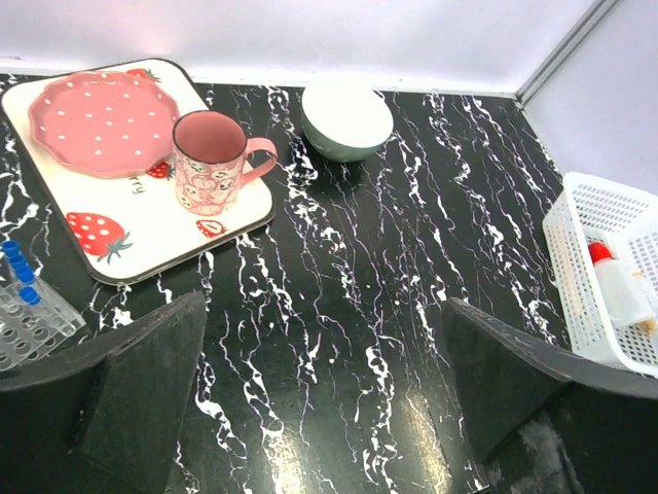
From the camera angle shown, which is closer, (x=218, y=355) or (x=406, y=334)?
(x=218, y=355)

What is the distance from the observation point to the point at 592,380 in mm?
73

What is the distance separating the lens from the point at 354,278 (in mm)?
587

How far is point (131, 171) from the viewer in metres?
0.55

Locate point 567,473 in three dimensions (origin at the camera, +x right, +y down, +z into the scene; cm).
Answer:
(4.4, 4.1, 7.4)

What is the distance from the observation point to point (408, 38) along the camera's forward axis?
0.76 metres

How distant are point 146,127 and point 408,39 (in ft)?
1.67

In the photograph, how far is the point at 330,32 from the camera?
704mm

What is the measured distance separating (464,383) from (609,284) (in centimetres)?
72.2

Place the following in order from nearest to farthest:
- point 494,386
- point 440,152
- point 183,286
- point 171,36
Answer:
point 494,386 < point 183,286 < point 171,36 < point 440,152

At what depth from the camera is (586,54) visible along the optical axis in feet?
2.79

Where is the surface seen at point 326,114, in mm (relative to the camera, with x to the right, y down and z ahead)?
(-7, -230, 677)

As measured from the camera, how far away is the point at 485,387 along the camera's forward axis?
0.355ft

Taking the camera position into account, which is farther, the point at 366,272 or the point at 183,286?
the point at 366,272

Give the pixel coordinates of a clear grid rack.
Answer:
(26, 322)

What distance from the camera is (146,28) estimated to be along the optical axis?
1.998 feet

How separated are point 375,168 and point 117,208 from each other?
1.358 ft

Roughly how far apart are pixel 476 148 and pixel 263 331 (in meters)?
0.58
